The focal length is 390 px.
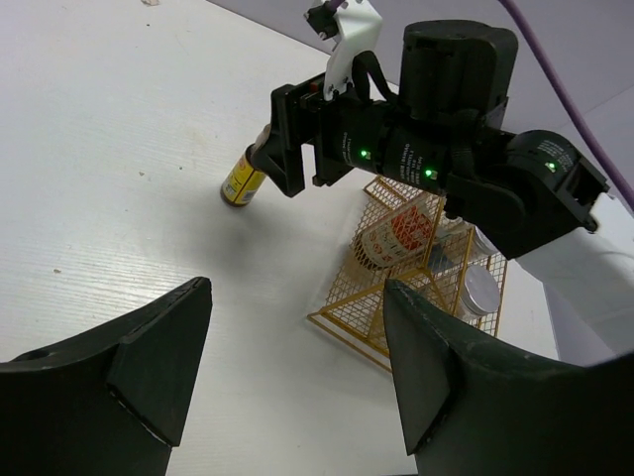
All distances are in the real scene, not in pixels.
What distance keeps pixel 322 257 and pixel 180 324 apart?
46.4 centimetres

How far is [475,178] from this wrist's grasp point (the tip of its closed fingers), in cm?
16.7

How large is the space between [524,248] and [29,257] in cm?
46.7

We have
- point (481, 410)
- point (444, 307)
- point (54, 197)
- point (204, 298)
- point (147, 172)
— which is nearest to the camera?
point (481, 410)

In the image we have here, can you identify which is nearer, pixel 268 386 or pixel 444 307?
pixel 444 307

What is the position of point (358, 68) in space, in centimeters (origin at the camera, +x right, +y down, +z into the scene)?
(3.9, -13.8, 31.0)

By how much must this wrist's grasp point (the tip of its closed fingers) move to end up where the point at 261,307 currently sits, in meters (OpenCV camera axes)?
(-0.058, 0.069, 0.356)

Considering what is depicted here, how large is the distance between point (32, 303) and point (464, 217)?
1.379ft

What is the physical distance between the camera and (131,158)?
49.4 cm

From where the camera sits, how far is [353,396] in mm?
523

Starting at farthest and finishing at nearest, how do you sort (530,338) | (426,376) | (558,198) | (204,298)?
(530,338) > (558,198) > (204,298) > (426,376)

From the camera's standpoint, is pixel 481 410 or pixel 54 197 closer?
pixel 481 410

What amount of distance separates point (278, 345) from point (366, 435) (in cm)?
16.9

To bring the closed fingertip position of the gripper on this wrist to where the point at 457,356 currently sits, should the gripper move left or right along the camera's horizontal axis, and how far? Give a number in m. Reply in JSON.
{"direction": "right", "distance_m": 0.034}

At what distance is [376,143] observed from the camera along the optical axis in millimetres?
306

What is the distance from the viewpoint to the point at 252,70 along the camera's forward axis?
634 millimetres

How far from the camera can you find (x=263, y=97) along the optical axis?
2.054 ft

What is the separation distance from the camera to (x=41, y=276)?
407 mm

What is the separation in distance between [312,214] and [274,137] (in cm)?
24.6

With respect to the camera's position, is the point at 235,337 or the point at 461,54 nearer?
the point at 461,54

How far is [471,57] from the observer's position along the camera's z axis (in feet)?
0.77

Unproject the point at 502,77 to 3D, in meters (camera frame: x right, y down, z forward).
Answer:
(0.124, -0.105, 0.246)

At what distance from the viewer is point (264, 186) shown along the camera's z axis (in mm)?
570

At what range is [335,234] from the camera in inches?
23.65

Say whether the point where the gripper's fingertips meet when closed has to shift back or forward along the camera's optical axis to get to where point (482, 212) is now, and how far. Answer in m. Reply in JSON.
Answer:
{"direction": "forward", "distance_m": 0.108}

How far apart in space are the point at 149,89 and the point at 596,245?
0.55m

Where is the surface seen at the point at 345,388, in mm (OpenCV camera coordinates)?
(48, 197, 522)
